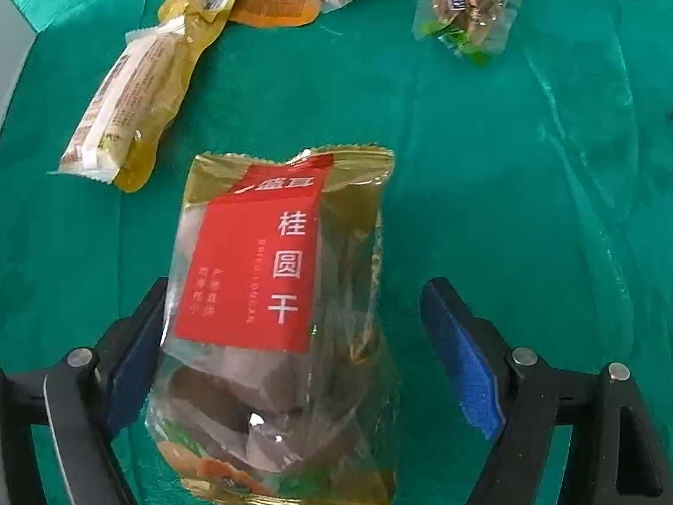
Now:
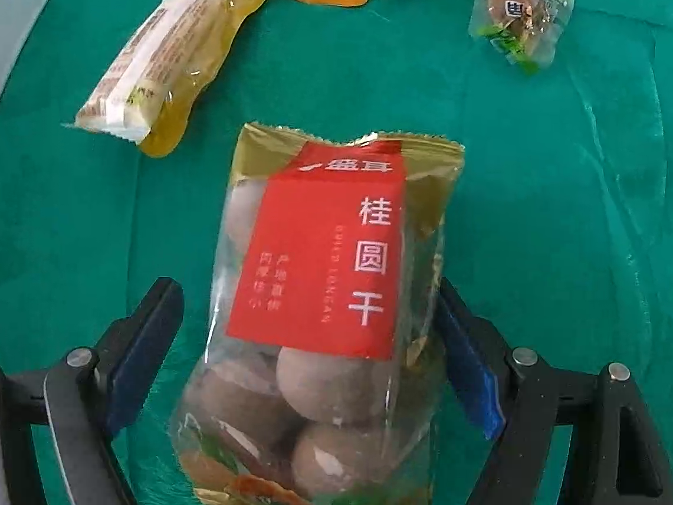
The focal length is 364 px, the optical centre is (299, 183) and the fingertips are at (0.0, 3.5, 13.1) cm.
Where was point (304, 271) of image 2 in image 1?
[232, 280]
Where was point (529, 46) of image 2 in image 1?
[477, 37]
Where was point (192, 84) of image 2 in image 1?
[156, 122]
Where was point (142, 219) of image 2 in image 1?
[126, 245]
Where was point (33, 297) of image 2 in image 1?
[40, 323]
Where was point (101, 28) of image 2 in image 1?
[80, 72]
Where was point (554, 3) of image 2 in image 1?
out of view
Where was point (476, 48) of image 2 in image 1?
[426, 46]
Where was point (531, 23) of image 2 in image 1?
[477, 13]
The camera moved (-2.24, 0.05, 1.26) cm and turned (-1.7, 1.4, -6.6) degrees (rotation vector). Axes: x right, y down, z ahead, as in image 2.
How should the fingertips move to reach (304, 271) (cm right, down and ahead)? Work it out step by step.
Same point in image 1: (232, 280)
Lens distortion: small
Corrected for the turn = (232, 280) rotated by (1.7, -1.4, 6.6) degrees = (213, 260)
Parallax in x = 213 - 304 = -91 px
Pixels from centre = 213 - 299 = -86 px
Depth = (focal length * move right - pixels from centre * move ahead) / parallax = (364 * (-2.24) - (-86) * 1.26) / (-91) = (-815.36 - (-108.36)) / (-91) = -707 / (-91) = 7.8 cm
Right of the camera = (x - centre x) * depth / focal length = (304 - 299) * 7.8 / 364 = 0.1 cm
Down from the camera = (y - centre y) * depth / focal length = (271 - 183) * 7.8 / 364 = 1.9 cm
From the fingertips = (right, down, depth) - fingertips = (0.1, 1.9, 7.8) - (0.0, 3.5, 13.1) = (0.1, -1.6, -5.3) cm
Between the fingers? no
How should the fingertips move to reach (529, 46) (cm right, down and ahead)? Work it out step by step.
Same point in image 1: (477, 37)
Lens distortion: too large to triangulate
Estimated depth ~ 15.9 cm
Right of the camera ~ 12.5 cm
Down from the camera ~ -7.5 cm
From the fingertips = (right, down, depth) - fingertips = (12.5, -7.5, 15.9) - (0.0, 3.5, 13.1) = (12.5, -11.0, 2.8) cm
Between the fingers? no
